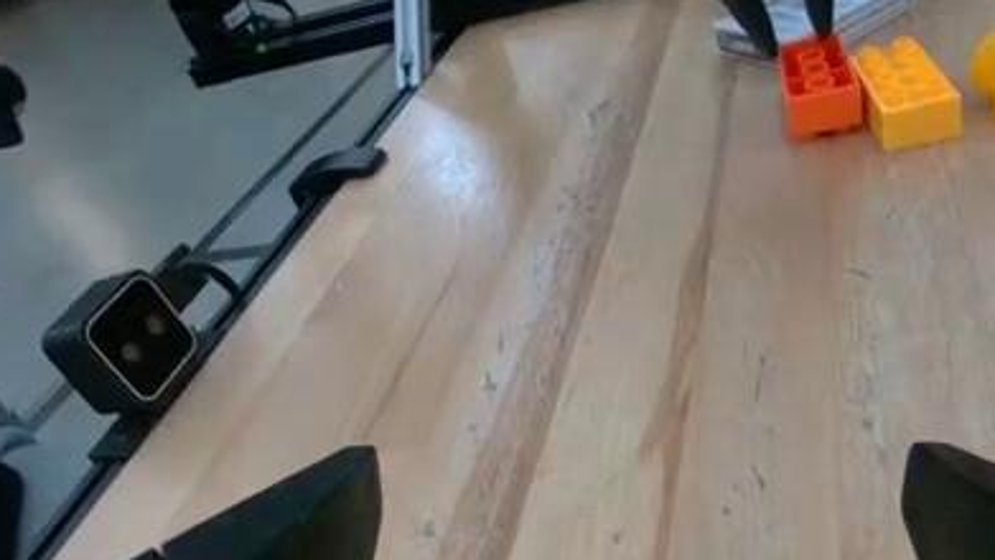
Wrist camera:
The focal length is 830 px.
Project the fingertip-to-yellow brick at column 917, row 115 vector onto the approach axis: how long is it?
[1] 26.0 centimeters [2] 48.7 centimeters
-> [1]
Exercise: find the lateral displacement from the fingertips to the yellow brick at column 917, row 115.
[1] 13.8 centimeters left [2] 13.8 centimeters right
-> [2]
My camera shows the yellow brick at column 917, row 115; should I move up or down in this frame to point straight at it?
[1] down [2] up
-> [2]
